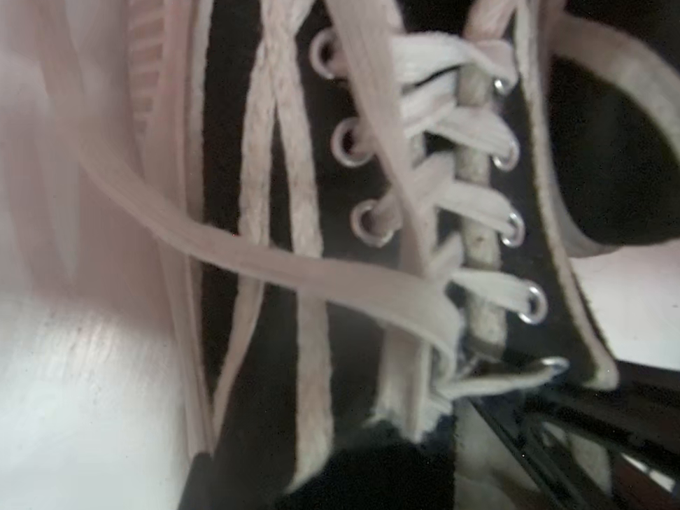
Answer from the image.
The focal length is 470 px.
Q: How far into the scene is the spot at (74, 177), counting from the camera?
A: It's roughly 10.5cm from the lens.
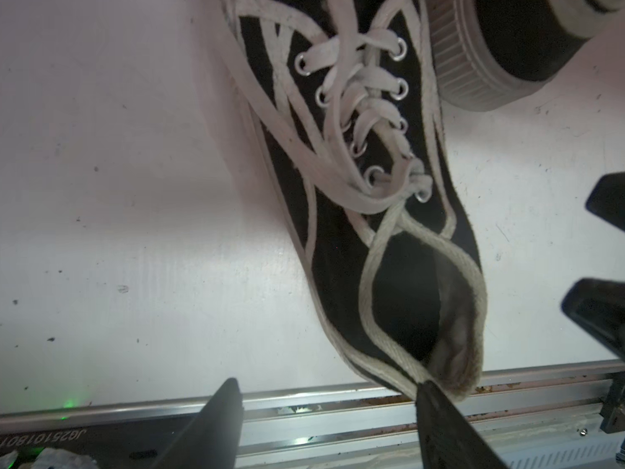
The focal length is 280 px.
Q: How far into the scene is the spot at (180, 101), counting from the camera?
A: It's roughly 14.4cm from the lens.
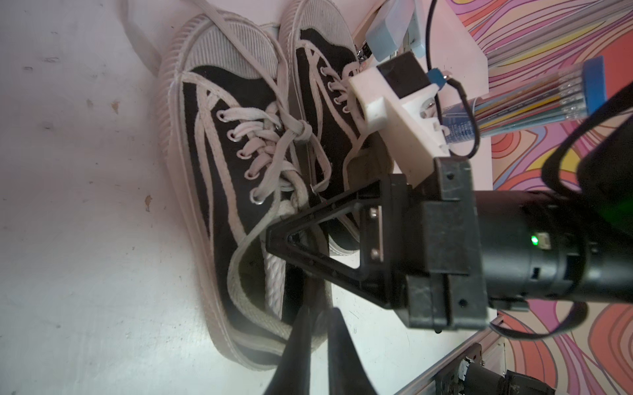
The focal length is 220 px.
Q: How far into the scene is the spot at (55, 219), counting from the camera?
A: It's roughly 12.7cm from the lens.
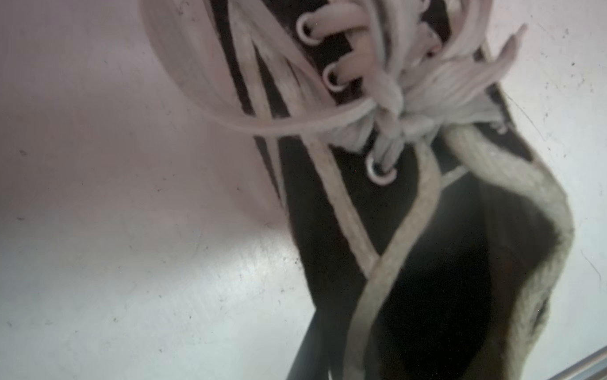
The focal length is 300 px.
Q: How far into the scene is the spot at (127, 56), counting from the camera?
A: It's roughly 12.2cm from the lens.
